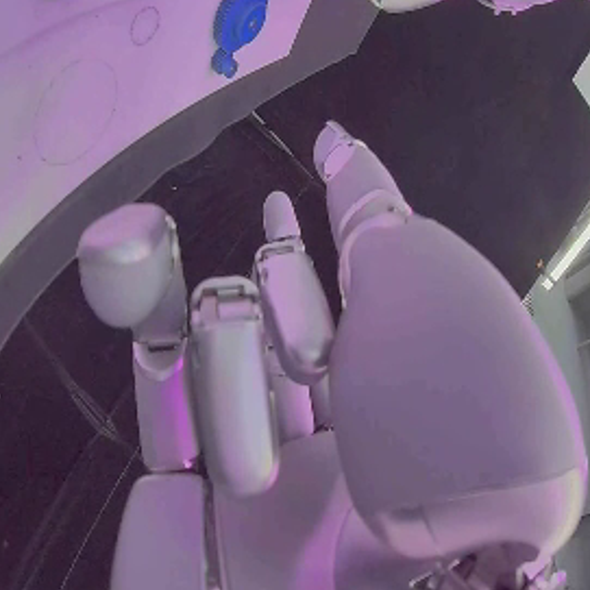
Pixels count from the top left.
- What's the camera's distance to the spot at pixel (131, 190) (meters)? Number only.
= 0.276
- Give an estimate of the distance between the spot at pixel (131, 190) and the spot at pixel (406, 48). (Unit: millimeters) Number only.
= 976
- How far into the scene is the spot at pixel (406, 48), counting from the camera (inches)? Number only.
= 32.3
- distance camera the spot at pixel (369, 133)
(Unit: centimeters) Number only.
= 96.6
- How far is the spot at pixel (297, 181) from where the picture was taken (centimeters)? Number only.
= 107.8
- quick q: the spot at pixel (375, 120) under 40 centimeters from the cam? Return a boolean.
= false
